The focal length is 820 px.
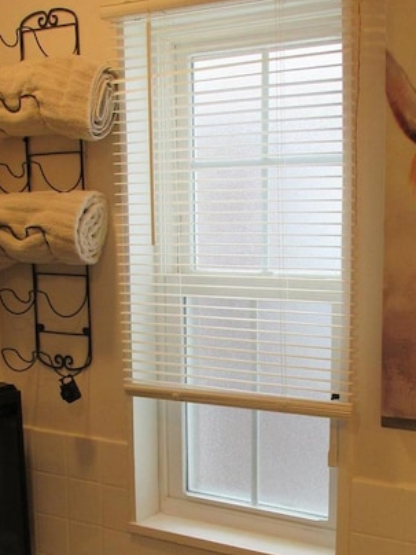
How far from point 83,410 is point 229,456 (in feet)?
1.31

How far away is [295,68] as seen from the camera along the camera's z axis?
68.5 inches

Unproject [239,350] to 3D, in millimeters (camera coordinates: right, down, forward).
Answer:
(70, 163, 1802)

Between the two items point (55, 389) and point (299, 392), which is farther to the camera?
point (55, 389)

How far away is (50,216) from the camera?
1939 millimetres

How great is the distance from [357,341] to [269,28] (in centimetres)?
66

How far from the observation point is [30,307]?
2170 millimetres

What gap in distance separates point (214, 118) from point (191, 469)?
85 cm

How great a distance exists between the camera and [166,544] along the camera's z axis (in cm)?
194

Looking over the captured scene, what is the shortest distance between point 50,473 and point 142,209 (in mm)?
745

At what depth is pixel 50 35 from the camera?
209cm

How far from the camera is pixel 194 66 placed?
6.32 feet

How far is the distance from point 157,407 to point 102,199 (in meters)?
0.52

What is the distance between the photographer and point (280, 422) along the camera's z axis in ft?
6.21

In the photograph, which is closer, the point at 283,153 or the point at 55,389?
the point at 283,153

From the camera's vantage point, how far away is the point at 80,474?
2.09 metres

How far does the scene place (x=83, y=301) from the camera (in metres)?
2.07

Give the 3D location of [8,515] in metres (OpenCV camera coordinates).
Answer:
(-0.52, 0.62, 2.09)

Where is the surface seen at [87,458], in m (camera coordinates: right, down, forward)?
(-0.31, 0.46, 2.07)

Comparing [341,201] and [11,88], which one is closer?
[341,201]

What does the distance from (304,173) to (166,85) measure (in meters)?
0.39
